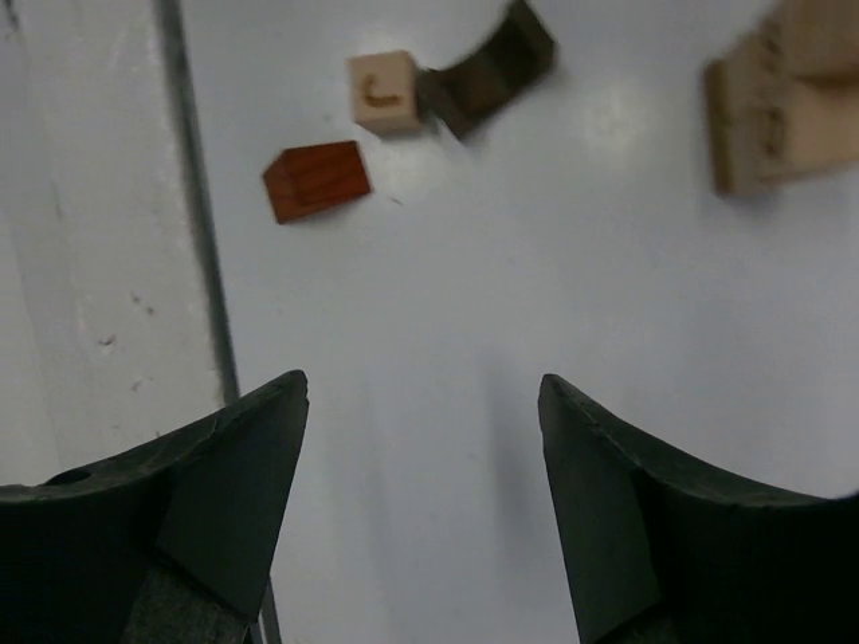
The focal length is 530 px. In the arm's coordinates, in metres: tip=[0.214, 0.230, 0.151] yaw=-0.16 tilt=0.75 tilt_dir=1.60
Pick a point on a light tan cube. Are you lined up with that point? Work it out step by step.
Light tan cube: at (380, 77)
Going straight down, the gripper lands at: (478, 316)
Offset right in the picture ≈ -0.043 m
Offset up in the picture ≈ 0.117 m
Picture right, in the arm's axes = (cos(yaw), sin(yaw)) = (cos(-0.16), sin(-0.16)) = (0.987, -0.159)
Picture up, in the arm's axes = (-sin(yaw), cos(yaw)) = (0.159, 0.987)
Move = offset right × picture right + offset up × picture up = -0.043 × (0.987, -0.159) + 0.117 × (0.159, 0.987) = (-0.024, 0.122) m
New position = tip + move = (0.214, 0.230) + (-0.024, 0.122) = (0.190, 0.352) m
Distance to move = √((-0.024)² + 0.122²) = 0.124 m
Lined up (within 0.02 m)? 0.124 ≥ 0.02, so no
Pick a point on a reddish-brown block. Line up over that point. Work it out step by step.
Reddish-brown block: at (309, 180)
Going straight down, the gripper lands at: (478, 316)
Offset right in the picture ≈ -0.088 m
Offset up in the picture ≈ 0.072 m
Picture right, in the arm's axes = (cos(yaw), sin(yaw)) = (cos(-0.16), sin(-0.16)) = (0.987, -0.159)
Picture up, in the arm's axes = (-sin(yaw), cos(yaw)) = (0.159, 0.987)
Move = offset right × picture right + offset up × picture up = -0.088 × (0.987, -0.159) + 0.072 × (0.159, 0.987) = (-0.075, 0.085) m
New position = tip + move = (0.214, 0.230) + (-0.075, 0.085) = (0.139, 0.315) m
Distance to move = √((-0.075)² + 0.085²) = 0.113 m
Lined up before the move (within 0.02 m)? 0.113 ≥ 0.02, so no
